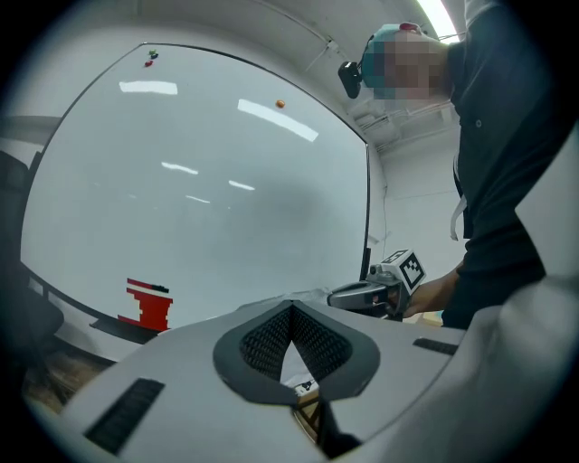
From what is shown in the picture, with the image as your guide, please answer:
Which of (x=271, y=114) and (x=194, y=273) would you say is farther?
(x=271, y=114)

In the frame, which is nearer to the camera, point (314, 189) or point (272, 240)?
point (272, 240)

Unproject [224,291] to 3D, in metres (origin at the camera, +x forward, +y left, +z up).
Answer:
(0.269, 0.142, -0.132)

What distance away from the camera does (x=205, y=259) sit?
25.3 centimetres

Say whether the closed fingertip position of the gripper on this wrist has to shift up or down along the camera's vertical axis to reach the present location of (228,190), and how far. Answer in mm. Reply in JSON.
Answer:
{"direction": "up", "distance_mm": 145}

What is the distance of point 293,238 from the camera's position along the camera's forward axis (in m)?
0.358

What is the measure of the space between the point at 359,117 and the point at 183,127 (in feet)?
6.994

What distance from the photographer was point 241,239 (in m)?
0.292

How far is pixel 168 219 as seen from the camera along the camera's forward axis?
8.60 inches

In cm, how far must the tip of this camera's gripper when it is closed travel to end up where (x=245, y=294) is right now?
23.0

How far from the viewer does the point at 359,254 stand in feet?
1.641

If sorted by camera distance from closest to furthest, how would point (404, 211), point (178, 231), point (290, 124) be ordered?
1. point (178, 231)
2. point (290, 124)
3. point (404, 211)

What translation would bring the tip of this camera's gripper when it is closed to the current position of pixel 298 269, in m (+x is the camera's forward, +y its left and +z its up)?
(0.253, -0.018, -0.051)

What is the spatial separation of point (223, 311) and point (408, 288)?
378 millimetres

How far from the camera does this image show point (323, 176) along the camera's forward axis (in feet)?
1.375

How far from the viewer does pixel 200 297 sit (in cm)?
24.2

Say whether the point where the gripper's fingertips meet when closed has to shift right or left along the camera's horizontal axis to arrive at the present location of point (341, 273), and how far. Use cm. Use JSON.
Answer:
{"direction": "right", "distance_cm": 17.3}

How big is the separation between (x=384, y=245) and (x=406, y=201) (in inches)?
26.89

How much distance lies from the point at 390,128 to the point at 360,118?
0.479 meters

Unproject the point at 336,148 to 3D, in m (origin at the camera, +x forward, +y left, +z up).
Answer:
(0.462, -0.180, 0.320)

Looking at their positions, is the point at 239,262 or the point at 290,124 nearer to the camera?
the point at 239,262

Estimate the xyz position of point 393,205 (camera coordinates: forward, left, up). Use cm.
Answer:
(162.6, -147.1, 36.7)

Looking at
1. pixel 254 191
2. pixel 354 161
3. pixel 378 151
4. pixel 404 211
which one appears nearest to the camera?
pixel 254 191

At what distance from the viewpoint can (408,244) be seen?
1.389 meters

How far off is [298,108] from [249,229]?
456 mm

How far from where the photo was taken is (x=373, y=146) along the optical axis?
5.620ft

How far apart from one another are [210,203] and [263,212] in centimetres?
12.1
